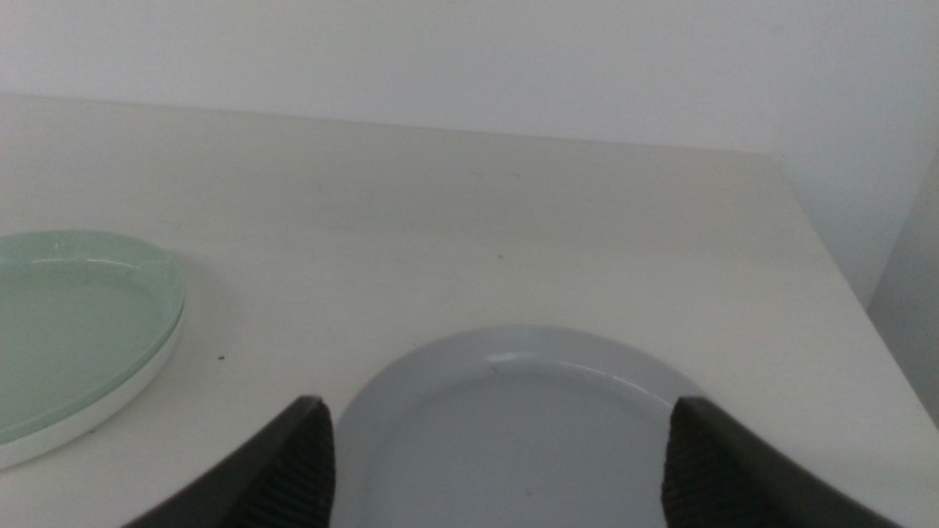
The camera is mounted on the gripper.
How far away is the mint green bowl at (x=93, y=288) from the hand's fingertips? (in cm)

about 35.7 cm

